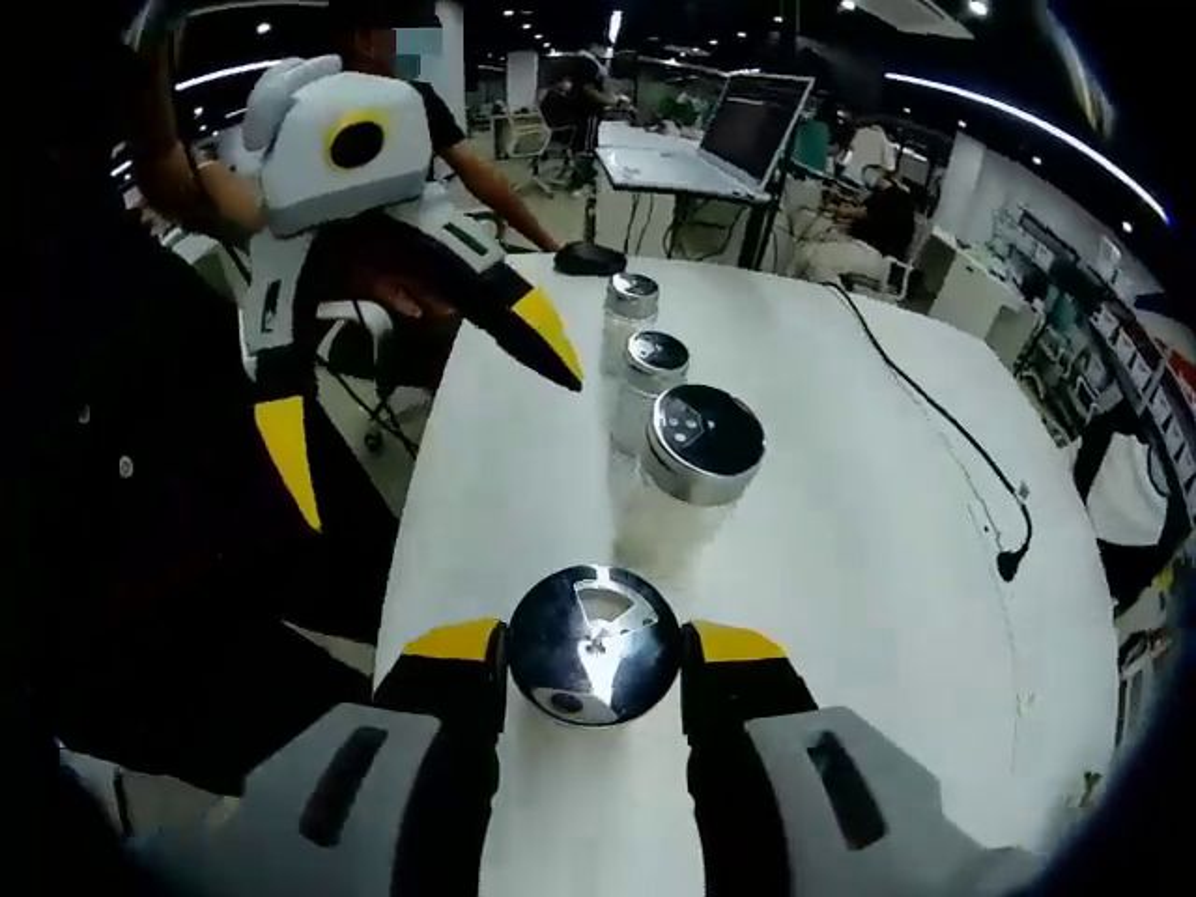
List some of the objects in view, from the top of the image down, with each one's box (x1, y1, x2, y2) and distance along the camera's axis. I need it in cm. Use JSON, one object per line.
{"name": "laptop", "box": [596, 75, 813, 204], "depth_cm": 49.7}
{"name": "office chair", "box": [505, 112, 555, 198], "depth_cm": 270.7}
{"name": "office chair", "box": [531, 125, 577, 198], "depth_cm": 294.5}
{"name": "black computer mouse", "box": [555, 241, 626, 277], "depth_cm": 48.7}
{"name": "office chair", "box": [843, 256, 912, 303], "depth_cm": 155.0}

